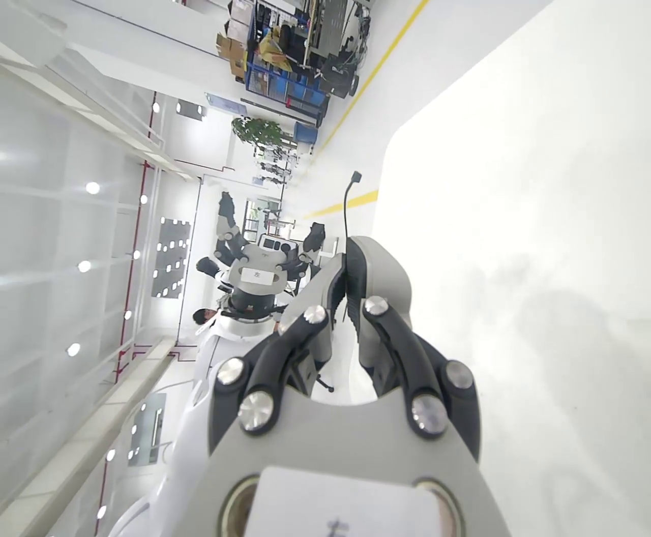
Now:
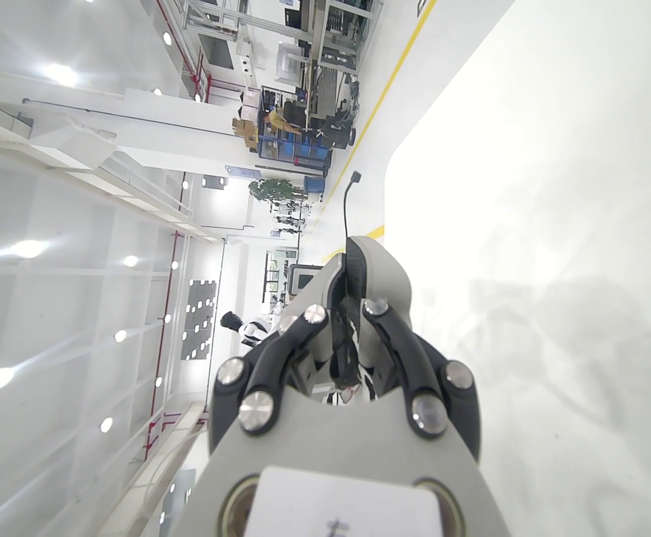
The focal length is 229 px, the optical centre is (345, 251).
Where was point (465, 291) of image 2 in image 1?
[438, 279]
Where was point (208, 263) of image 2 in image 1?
[182, 202]
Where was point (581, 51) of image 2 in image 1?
[587, 90]
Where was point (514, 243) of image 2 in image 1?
[487, 249]
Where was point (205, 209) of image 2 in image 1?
[179, 141]
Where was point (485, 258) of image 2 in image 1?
[461, 256]
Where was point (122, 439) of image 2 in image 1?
[91, 363]
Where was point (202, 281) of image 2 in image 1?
[175, 221]
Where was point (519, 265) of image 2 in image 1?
[485, 268]
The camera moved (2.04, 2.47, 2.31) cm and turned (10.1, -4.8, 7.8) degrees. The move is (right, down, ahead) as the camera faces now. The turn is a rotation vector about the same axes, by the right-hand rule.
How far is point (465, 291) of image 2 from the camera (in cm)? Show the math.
Same point in image 1: (438, 279)
Lens distortion: small
With the camera's turn undone = (438, 279) rotated by (-10.1, 4.8, -7.8) degrees = (471, 308)
Disparity in y = 308 - 291 = 17 px
Pixels from centre = 308 - 251 = 57 px
Depth = (focal length * move down - pixels from centre * move ahead) / disparity = (229 * 2.47 - 57 * 2.31) / 17 = (565.63 - 131.67) / 17 = 433.96 / 17 = 25.5 cm
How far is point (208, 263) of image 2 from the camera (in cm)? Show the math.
Same point in image 1: (182, 202)
Lens distortion: small
With the camera's turn undone = (182, 202) rotated by (-10.1, 4.8, -7.8) degrees = (209, 264)
Disparity in x = 209 - 208 = 1 px, too small to triangulate
Estimated depth: about 667.5 cm
